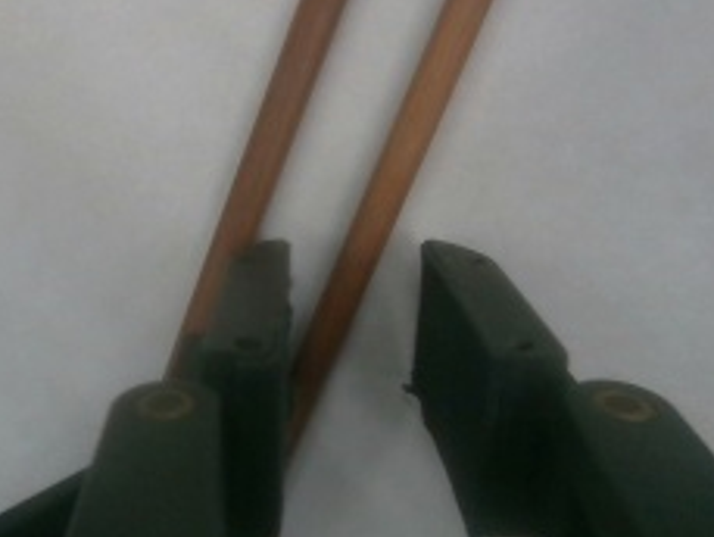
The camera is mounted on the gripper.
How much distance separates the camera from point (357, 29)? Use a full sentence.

The z-distance from the camera to point (357, 29) is 0.109m.

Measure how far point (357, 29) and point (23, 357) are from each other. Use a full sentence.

As the crow flies, point (357, 29) to point (23, 357) is 0.079m.

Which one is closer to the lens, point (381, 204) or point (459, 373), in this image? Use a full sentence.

Measured from the camera, the closer of point (381, 204) and point (459, 373) is point (459, 373).

